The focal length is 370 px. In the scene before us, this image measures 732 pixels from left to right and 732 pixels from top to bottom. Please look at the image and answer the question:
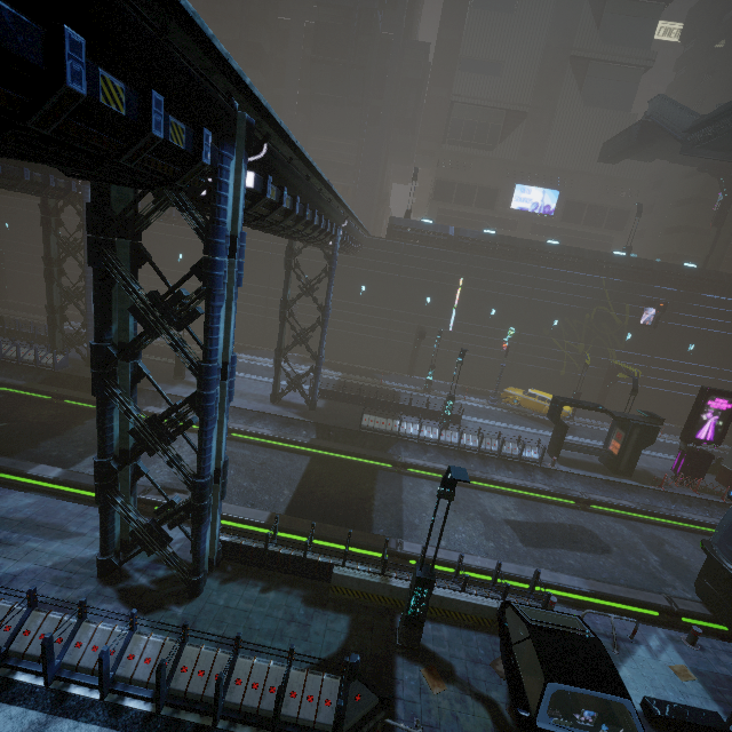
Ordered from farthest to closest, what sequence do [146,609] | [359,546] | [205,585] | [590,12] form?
[590,12] → [359,546] → [205,585] → [146,609]

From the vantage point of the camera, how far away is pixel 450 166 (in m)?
47.1

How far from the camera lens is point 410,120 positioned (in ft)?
151

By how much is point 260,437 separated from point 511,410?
20726 mm

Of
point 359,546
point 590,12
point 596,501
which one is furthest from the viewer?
point 590,12

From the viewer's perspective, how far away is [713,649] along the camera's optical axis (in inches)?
442

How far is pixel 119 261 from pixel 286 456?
1375cm

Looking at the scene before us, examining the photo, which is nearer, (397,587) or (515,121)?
(397,587)

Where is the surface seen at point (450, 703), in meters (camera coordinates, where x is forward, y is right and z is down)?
(8.55, 1.96, 7.90)

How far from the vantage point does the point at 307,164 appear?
11273 millimetres

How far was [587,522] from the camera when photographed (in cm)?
1858

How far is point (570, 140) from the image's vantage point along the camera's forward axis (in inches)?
1679

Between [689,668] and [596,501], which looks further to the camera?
[596,501]

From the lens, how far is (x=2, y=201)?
1384 inches

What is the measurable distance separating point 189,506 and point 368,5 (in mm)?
50806

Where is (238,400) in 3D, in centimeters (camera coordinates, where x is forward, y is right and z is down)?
(2303, -802, 220)

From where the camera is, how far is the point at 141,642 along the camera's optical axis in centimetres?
809

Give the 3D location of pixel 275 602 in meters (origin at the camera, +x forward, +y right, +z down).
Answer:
(10.29, -2.56, 6.64)

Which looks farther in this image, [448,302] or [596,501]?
[448,302]

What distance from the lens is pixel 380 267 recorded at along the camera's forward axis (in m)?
33.4

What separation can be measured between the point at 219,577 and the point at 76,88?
11.5 m

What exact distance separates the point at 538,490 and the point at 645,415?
824 cm

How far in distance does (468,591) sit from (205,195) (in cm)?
1305
